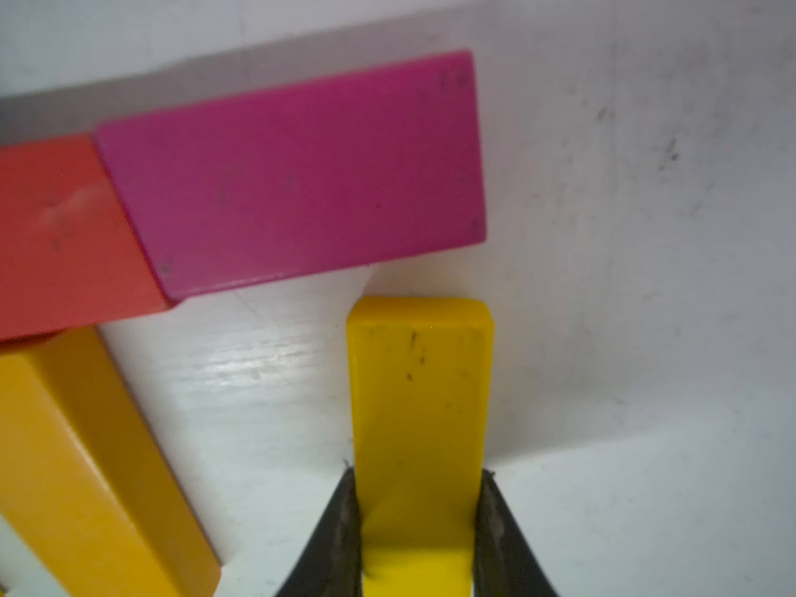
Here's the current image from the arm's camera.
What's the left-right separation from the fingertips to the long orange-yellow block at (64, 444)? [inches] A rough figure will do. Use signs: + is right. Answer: -3
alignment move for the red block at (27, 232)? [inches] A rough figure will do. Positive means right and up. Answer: (-2, +3)
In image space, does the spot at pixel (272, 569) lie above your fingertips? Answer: no
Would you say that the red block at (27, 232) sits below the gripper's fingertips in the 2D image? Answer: no
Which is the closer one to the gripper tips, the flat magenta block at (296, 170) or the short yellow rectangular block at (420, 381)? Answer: short yellow rectangular block
